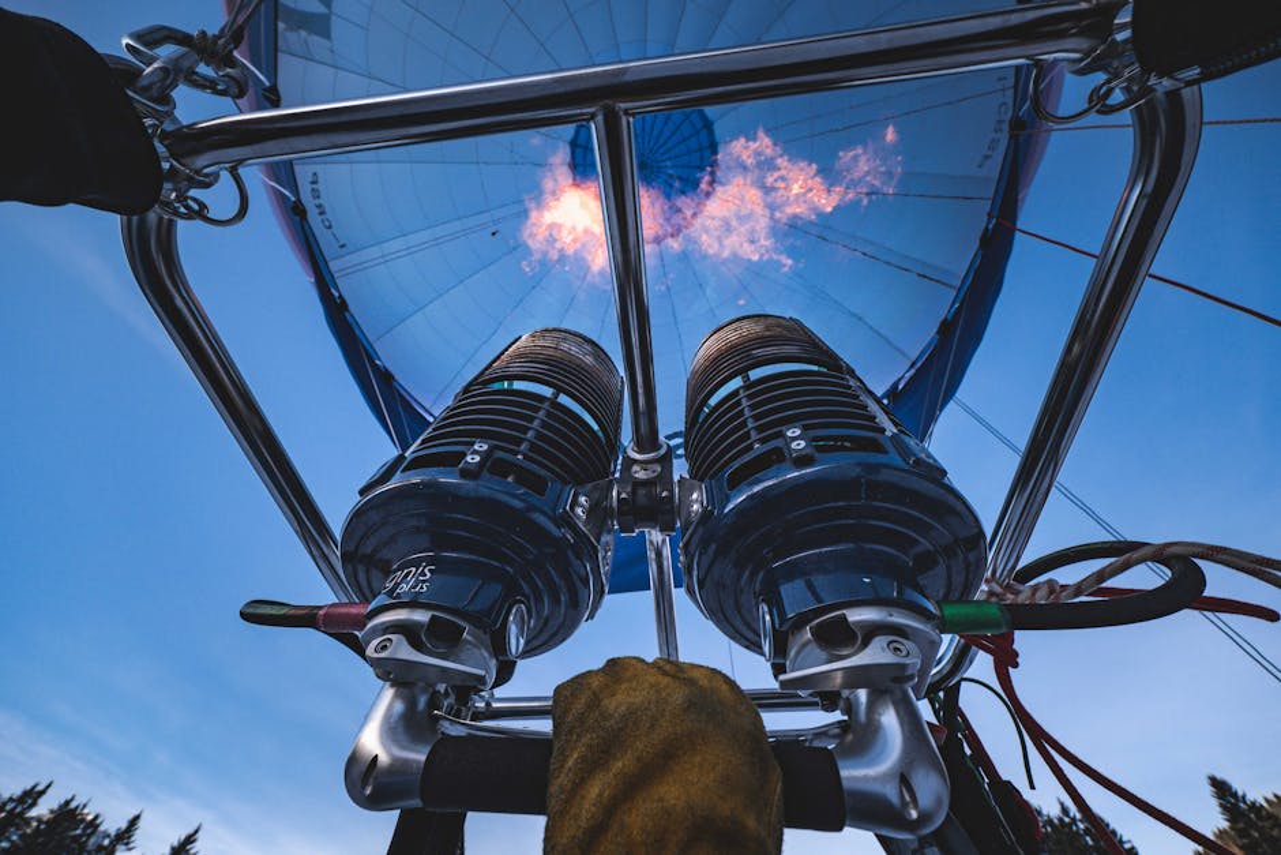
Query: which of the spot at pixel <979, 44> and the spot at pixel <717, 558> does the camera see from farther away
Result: the spot at pixel <717, 558>
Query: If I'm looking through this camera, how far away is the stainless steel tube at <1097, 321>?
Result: 75.2 centimeters
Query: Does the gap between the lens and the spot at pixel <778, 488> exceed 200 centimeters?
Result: no
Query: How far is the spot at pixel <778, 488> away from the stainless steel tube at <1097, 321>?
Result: 36.7 centimeters
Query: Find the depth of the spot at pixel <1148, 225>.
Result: 69.5 centimeters
